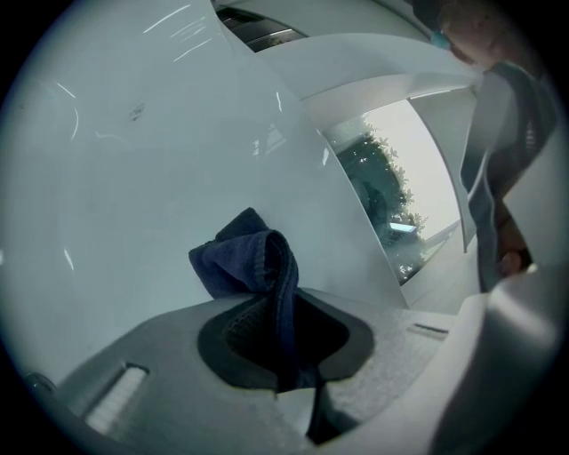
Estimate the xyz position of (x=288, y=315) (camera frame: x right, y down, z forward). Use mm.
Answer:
(2, 64, 86)

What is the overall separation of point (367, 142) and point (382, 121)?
13.2 cm

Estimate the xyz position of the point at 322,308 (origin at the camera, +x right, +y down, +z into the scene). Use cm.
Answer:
(2.2, 4.9, 7.0)

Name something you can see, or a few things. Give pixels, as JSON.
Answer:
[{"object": "cloth", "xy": [241, 256]}, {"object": "white wall", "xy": [133, 178]}]

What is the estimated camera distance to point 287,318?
0.085 m

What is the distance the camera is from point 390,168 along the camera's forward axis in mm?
545

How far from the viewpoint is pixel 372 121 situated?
483 millimetres

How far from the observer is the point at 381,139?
0.507 m

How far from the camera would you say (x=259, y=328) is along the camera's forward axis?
0.079 metres

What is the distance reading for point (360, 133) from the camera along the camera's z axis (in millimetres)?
550

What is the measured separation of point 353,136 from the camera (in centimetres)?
56.3

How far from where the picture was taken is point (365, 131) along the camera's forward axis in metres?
0.530
